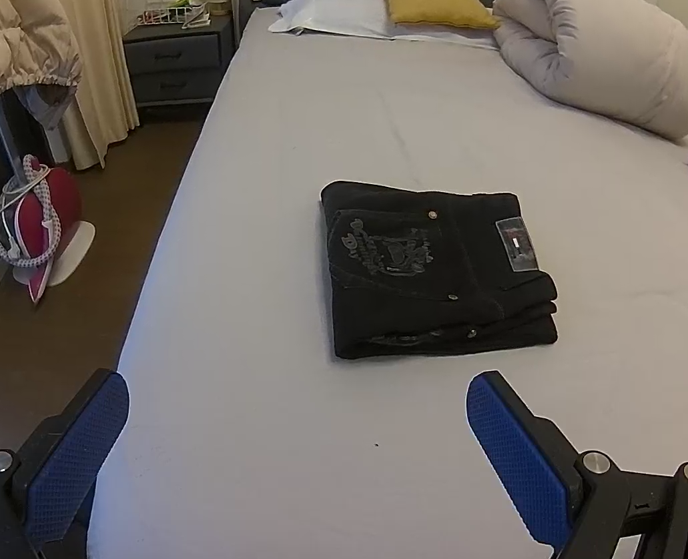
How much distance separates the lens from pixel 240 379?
33.3 cm

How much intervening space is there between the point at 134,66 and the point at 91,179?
58.4 cm

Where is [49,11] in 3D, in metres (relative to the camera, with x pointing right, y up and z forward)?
(-0.753, 0.704, 0.706)

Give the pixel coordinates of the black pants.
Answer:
[437,273]

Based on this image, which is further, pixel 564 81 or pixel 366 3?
pixel 366 3

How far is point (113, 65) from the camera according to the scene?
1.432 meters

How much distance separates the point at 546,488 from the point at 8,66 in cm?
116.5

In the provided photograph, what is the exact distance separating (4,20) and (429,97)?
106.5 centimetres

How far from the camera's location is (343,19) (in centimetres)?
122.0

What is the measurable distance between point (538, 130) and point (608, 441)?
0.658 metres

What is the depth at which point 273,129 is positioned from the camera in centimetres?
65.5

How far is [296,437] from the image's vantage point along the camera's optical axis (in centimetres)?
30.2

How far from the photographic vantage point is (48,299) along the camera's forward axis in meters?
1.018

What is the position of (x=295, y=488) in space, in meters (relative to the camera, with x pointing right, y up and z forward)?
(-0.032, -0.152, 0.273)

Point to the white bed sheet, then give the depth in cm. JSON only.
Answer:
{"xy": [310, 493], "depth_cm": 27.1}

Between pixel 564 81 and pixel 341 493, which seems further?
pixel 564 81

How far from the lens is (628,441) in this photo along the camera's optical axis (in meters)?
0.304

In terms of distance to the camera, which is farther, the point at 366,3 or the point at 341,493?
the point at 366,3

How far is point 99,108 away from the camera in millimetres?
1441
